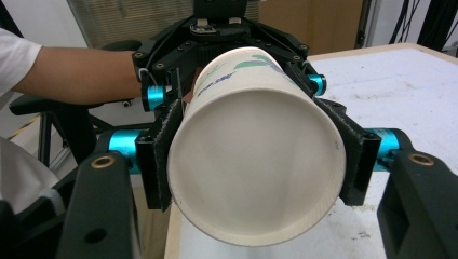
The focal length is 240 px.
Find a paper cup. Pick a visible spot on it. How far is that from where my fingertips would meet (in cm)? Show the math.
Where the fingertips would meet: pixel (247, 142), depth ≈ 11.2 cm
Paper cup: pixel (256, 154), depth ≈ 7.6 cm
Forward = object depth - fingertip depth = 7.6 - 11.2 = -3.6 cm
Right of the fingertips ≈ 0.0 cm
Down from the fingertips ≈ 0.2 cm
Total distance = √(forward² + right² + down²) = √((-3.6)² + 0.0² + 0.2²) = 3.6 cm
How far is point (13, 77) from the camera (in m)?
0.319
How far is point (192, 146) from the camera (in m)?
0.074
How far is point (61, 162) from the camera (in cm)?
132.9
